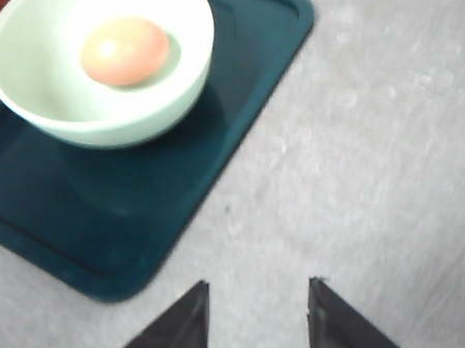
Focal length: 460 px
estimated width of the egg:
5.8 centimetres
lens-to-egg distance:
29.8 centimetres
